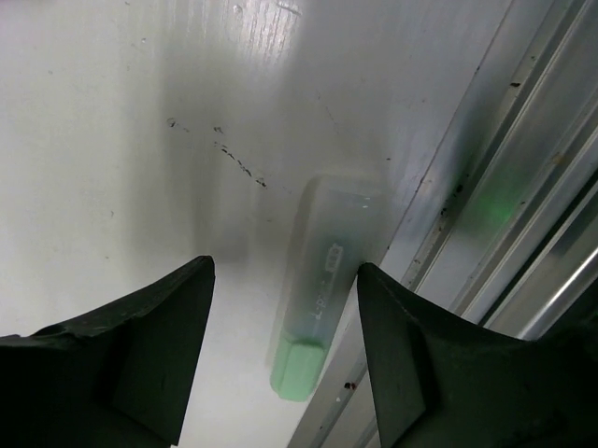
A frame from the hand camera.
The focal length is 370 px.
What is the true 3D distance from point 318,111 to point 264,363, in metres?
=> 0.131 m
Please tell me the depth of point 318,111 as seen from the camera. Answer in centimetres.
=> 11.9 cm
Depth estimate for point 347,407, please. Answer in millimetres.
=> 223 mm
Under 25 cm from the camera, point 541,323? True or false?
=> True
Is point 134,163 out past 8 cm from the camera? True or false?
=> True
